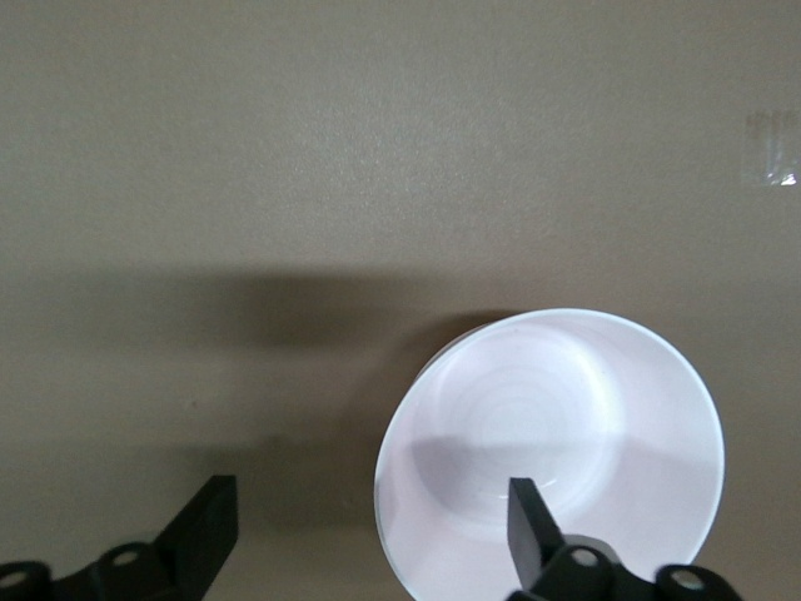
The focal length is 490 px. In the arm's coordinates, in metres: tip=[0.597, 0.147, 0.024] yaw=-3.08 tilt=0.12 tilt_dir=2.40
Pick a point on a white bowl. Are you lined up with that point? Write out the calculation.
White bowl: pixel (571, 400)
Where the gripper would land: (373, 489)
Offset right in the image ≈ 0.083 m
Offset up in the image ≈ 0.014 m
Image right, in the arm's axes = (cos(yaw), sin(yaw)) = (cos(-3.08), sin(-3.08)) = (-0.998, -0.062)
Image up, in the arm's axes = (-sin(yaw), cos(yaw)) = (0.062, -0.998)
Move = offset right × image right + offset up × image up = 0.083 × (-0.998, -0.062) + 0.014 × (0.062, -0.998) = (-0.082, -0.019) m
Goal = tip + move = (0.597, 0.147) + (-0.082, -0.019) = (0.515, 0.128) m
Length of the move = √((-0.082)² + (-0.019)²) = 0.084 m
Lined up (within 0.02 m)? 0.084 ≥ 0.02, so no
